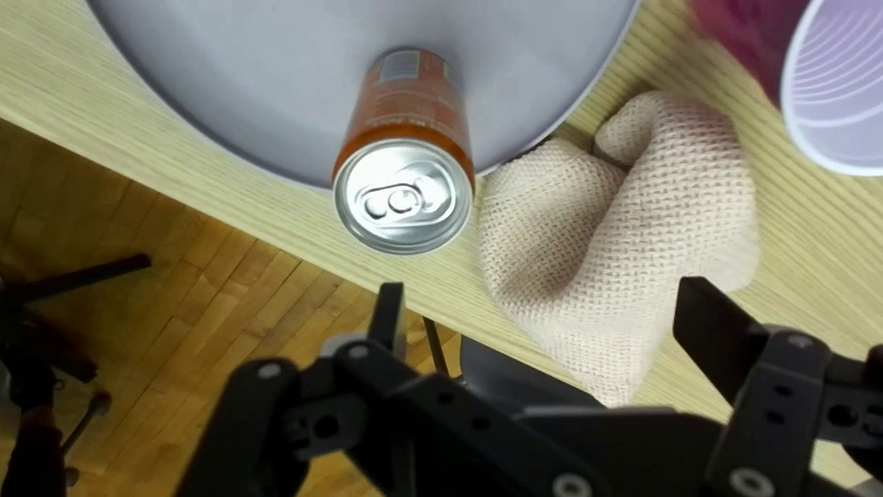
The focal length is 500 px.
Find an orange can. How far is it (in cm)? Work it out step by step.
Position in the image: (403, 164)
Edge pixels: (341, 151), (470, 151)
Apparent size = 470 - 341 = 129 px
Physical size: about 4.9 cm
Depth = focal length * physical size / apparent size = 500 * 4.9 / 129 = 19.0 cm
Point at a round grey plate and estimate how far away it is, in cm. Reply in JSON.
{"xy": [256, 64], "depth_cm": 26.2}
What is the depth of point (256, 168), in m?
0.285
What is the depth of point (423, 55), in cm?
24.9
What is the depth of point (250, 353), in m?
1.454
